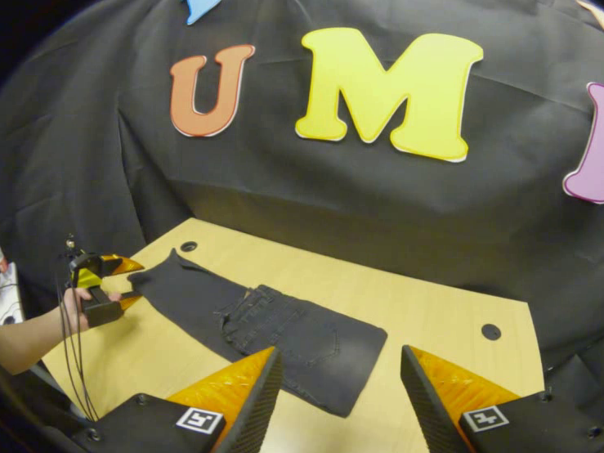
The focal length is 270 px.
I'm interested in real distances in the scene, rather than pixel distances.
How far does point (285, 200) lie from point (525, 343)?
69.1 cm

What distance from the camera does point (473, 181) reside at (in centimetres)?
40.4

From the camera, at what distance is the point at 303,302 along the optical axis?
527 mm

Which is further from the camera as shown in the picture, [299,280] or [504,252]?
[299,280]

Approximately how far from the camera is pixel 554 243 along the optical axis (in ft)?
1.203

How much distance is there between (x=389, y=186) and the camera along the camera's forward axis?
0.492 metres

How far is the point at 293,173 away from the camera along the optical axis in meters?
0.583

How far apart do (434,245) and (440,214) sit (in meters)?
0.094

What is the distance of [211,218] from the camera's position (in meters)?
0.840

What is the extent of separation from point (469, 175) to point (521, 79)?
0.825 feet

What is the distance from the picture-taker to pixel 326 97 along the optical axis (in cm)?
46.3

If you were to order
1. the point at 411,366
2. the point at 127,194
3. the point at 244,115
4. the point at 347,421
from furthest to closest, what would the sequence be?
the point at 127,194 > the point at 244,115 > the point at 347,421 > the point at 411,366

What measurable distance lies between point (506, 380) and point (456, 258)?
0.334 m

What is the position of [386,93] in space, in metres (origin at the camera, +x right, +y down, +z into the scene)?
(0.142, -0.280, 0.407)

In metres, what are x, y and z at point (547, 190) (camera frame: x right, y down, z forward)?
(0.454, -0.093, 0.329)

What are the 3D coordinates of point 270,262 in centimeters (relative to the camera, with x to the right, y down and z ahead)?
(-8.2, 10.6, 67.7)

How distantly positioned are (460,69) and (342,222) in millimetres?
452

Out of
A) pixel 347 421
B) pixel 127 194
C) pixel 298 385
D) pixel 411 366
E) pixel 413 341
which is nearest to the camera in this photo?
pixel 411 366

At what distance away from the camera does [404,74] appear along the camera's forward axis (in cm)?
37.2

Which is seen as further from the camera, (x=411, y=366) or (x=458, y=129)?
(x=458, y=129)

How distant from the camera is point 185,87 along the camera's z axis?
0.577 meters

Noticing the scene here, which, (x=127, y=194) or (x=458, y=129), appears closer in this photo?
(x=458, y=129)

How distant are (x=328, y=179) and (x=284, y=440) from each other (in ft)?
1.828
